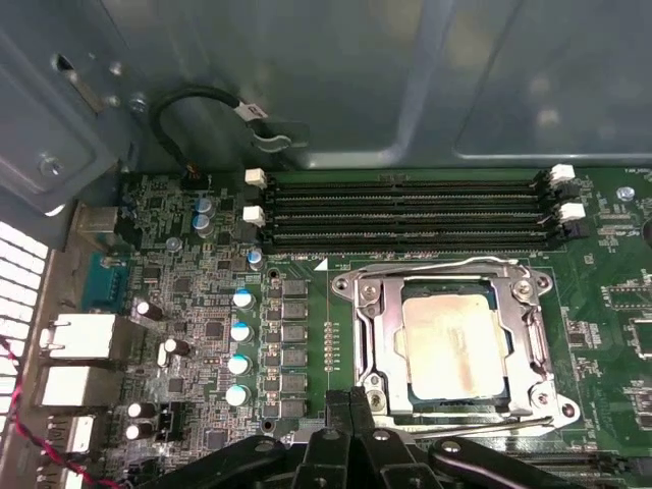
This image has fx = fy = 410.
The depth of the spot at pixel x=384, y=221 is twenty centimetres.
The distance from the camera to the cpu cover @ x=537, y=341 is seventeen centimetres.
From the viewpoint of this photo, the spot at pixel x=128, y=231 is nineteen centimetres away.
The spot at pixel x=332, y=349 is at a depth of eighteen centimetres.
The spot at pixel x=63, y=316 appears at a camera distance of sixteen centimetres.
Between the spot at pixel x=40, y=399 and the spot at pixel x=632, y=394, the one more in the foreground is the spot at pixel x=40, y=399.
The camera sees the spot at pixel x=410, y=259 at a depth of nineteen centimetres.
